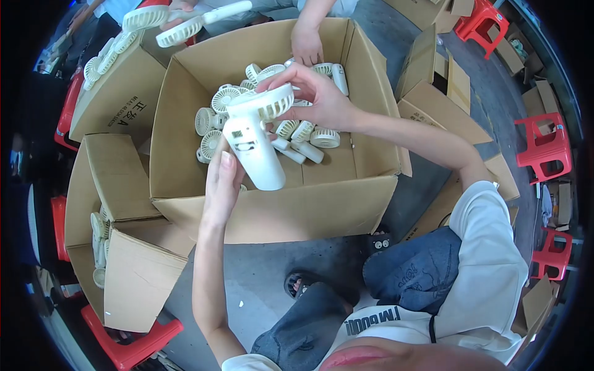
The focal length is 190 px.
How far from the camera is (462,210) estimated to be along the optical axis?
18.3 cm

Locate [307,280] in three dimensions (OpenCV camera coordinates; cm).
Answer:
(2.0, 30.5, 57.3)

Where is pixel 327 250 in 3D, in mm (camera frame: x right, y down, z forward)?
(87, 209, 607)

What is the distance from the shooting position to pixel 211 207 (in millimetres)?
220

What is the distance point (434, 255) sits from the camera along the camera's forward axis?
20.0cm

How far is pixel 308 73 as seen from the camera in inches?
8.19

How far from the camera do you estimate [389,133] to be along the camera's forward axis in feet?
0.824

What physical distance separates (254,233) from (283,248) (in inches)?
7.86

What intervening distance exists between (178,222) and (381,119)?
19.03 inches

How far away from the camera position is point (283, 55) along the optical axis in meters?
0.511

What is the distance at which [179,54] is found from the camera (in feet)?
1.221

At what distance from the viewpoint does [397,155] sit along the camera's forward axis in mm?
302

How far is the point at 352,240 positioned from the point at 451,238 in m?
0.427

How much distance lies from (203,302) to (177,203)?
0.208m

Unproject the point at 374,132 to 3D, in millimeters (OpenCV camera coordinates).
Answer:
(108, -81, 257)

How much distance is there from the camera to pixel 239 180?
0.893ft
